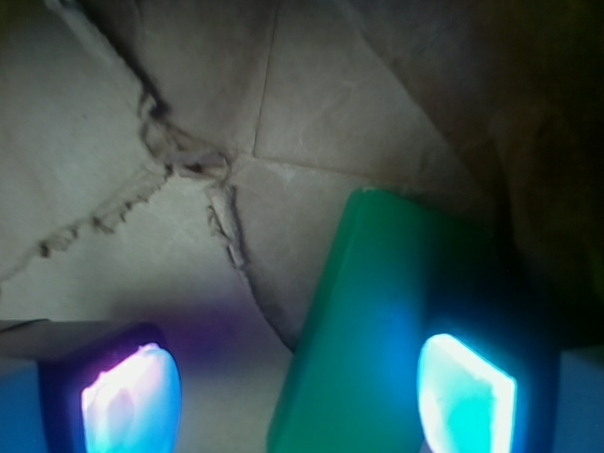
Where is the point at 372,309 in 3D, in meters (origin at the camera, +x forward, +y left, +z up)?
(0.074, -0.016, -0.018)

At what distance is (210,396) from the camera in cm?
8.8

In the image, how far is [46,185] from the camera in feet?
0.263

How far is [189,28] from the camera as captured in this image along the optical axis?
78mm

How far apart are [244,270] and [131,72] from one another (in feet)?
0.188

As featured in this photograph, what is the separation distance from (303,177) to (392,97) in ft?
0.098

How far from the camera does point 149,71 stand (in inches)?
3.09

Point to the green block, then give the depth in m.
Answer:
(384,321), 0.074 m

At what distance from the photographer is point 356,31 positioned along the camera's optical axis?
8.0cm

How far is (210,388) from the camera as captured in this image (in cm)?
8.7

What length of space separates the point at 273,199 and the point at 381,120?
0.110ft

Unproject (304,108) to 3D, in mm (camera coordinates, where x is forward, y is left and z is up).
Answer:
(82, -1, 29)

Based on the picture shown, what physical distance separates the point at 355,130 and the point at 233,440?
3.56 inches

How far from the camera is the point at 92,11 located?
0.250 feet

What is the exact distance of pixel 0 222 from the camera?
0.264ft
